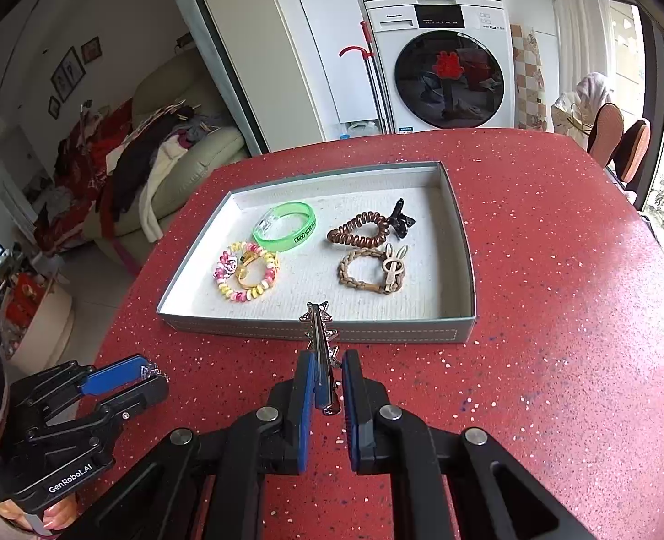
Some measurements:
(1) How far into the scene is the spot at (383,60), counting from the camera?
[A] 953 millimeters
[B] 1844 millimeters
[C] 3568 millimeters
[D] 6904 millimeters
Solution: A
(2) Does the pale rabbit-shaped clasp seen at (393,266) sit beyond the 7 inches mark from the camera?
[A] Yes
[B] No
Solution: A
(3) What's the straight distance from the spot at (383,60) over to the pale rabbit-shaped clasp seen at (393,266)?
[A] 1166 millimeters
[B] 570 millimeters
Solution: A
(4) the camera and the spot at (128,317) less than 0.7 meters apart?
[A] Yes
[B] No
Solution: A
